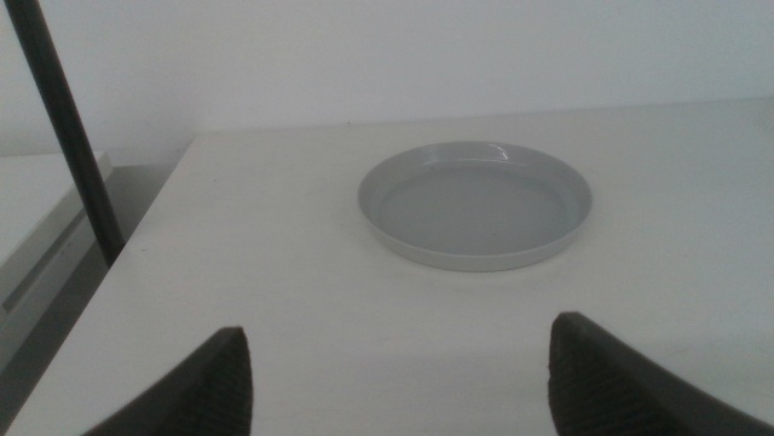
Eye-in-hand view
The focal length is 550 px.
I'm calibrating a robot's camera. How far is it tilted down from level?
31°.
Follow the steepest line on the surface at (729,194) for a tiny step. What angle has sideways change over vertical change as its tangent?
90°.
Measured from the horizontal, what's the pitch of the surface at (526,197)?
0°.
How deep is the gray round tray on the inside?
1.6 centimeters.
